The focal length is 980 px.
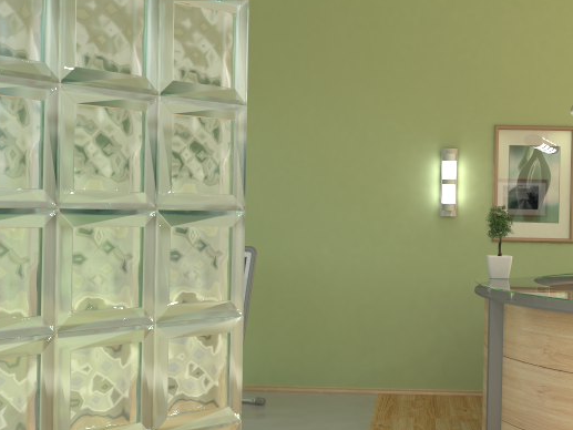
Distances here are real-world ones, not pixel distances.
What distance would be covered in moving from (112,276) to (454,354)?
22.8 ft

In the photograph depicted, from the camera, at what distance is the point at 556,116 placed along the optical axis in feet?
26.9

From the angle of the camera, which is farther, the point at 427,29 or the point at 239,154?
the point at 427,29

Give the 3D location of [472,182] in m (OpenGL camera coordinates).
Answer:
(1.59, 0.28, -8.30)

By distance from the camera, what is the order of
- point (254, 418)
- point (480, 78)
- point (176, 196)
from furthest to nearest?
point (480, 78), point (254, 418), point (176, 196)

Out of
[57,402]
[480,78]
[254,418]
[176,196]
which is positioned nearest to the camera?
[57,402]

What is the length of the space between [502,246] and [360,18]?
90.7 inches

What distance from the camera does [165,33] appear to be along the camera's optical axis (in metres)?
1.76

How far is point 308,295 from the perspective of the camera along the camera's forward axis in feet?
27.9

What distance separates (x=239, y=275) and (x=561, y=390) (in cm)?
383

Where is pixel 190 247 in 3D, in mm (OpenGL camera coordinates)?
(-173, -59, -1815)

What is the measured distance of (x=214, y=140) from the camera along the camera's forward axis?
6.06ft

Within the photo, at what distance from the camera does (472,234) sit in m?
8.30

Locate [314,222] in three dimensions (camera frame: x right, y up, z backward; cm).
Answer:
(24, -6, -849)

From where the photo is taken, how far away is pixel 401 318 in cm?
839

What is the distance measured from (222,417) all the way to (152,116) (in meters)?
0.57

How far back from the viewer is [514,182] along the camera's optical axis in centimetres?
825

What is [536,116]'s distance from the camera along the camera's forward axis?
324 inches

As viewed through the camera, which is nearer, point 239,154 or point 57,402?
point 57,402

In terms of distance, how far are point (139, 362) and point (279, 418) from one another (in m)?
5.86

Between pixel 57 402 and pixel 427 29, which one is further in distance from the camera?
pixel 427 29

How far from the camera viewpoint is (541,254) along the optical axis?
823cm

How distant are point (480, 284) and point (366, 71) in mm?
2898
